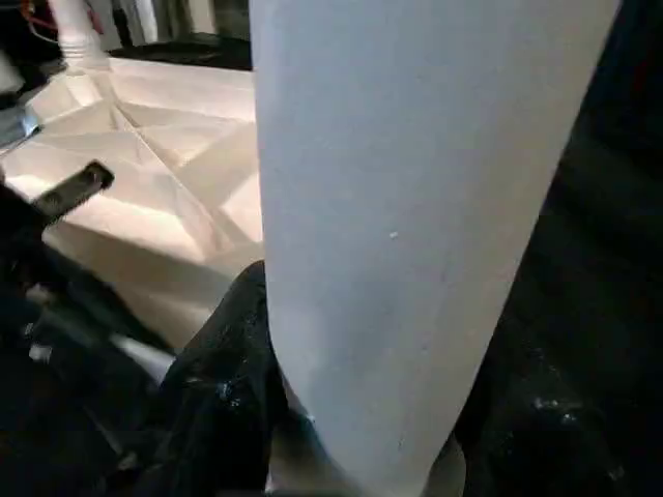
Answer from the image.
Give the pixel coordinates of a leg.
414,207
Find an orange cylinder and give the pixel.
This image doesn't seem to have an orange cylinder in it.
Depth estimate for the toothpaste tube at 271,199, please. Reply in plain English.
I can't tell, because I don't see any toothpaste tube.
